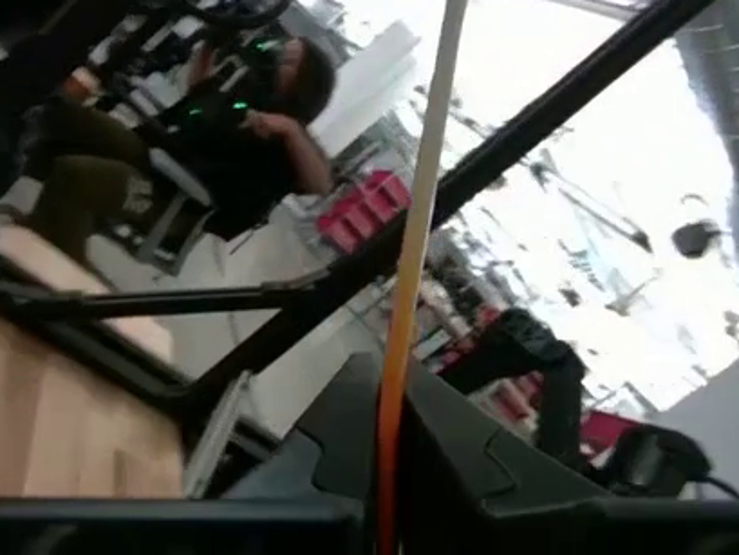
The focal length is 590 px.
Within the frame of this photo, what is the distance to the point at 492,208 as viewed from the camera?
15.504 ft

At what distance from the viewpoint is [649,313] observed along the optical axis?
14.314ft

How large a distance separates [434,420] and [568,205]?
4.813m

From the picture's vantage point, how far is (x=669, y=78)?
3.315m

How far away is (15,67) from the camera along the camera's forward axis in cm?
45.1

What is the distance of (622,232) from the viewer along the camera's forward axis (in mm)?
4361

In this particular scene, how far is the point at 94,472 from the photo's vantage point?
1.703ft

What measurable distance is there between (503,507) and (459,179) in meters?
0.628

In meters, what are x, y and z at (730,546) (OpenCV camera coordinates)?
(0.022, 0.017, 0.038)

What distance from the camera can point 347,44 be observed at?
473.2cm

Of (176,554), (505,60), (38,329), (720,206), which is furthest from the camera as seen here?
(505,60)

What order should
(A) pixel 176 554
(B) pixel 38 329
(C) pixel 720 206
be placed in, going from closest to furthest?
(A) pixel 176 554 → (B) pixel 38 329 → (C) pixel 720 206

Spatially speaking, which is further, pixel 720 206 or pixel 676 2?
pixel 720 206

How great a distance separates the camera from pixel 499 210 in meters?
4.697

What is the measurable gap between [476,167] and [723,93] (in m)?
2.909

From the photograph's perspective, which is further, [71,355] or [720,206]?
[720,206]

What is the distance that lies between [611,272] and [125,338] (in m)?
4.363

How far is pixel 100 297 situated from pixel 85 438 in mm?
144

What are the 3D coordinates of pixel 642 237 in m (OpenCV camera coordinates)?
(1.946, -0.285, 4.313)

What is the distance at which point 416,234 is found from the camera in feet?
0.312

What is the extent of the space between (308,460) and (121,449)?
583 mm

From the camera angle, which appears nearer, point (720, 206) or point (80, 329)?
point (80, 329)

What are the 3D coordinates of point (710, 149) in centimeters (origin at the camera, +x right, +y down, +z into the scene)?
(189.3, -71.4, 336.3)
